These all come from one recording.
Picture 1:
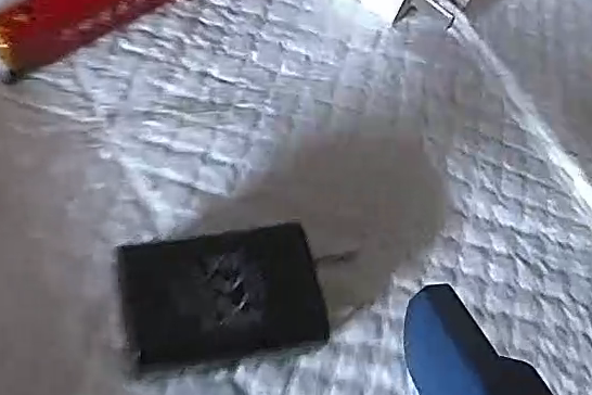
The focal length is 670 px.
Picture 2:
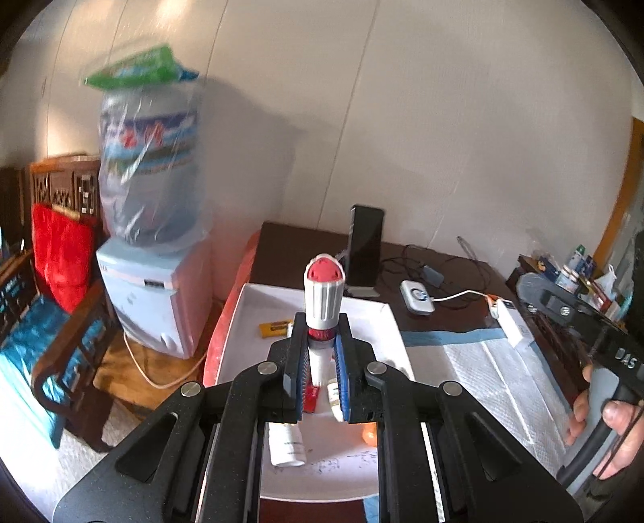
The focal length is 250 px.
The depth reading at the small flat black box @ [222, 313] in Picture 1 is 0.132m.
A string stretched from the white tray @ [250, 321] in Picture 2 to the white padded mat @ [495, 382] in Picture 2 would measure 0.474m.
